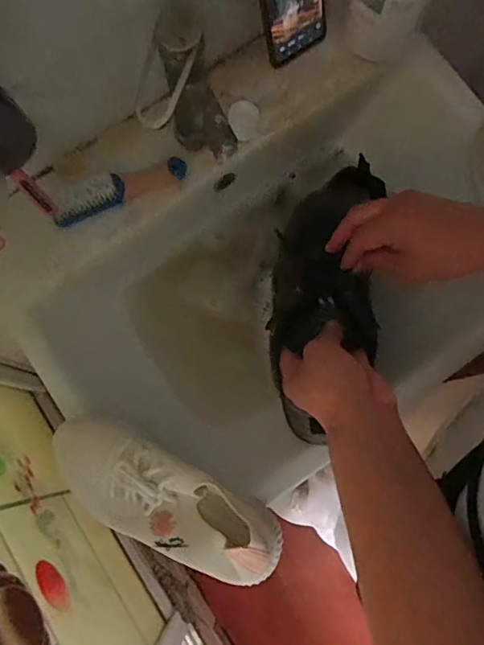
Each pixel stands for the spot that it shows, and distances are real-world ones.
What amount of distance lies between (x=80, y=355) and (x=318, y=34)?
0.501 meters

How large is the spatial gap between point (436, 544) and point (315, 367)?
0.150 m

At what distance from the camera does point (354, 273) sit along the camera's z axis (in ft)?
1.588

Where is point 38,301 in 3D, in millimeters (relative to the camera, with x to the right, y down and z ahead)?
(-236, -25, 587)

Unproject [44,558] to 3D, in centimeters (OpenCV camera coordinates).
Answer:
(-28.4, 33.9, 72.8)

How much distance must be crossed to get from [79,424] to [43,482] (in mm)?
393

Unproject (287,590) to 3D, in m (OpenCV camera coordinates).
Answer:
(0.117, 0.689, 1.302)

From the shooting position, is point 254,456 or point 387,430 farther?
point 254,456

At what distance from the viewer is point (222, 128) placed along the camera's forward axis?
49.8 centimetres

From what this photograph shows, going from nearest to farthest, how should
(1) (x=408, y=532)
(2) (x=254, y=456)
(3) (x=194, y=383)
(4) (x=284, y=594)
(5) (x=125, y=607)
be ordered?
(1) (x=408, y=532)
(2) (x=254, y=456)
(3) (x=194, y=383)
(5) (x=125, y=607)
(4) (x=284, y=594)

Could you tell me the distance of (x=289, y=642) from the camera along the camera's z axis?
128.0cm

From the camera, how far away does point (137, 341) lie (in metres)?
0.684

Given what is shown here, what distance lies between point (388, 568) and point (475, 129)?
1.846 feet

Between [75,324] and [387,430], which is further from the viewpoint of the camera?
[75,324]

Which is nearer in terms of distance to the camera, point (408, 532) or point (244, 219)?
point (408, 532)

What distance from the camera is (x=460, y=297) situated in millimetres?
593

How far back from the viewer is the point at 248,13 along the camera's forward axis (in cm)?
58.5

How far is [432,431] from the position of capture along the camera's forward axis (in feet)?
1.971

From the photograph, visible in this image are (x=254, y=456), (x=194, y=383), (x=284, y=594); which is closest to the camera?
(x=254, y=456)

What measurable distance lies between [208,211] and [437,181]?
32.7cm

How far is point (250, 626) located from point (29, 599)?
0.821 metres

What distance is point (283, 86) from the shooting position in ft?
2.103

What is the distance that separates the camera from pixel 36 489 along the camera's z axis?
0.823 meters
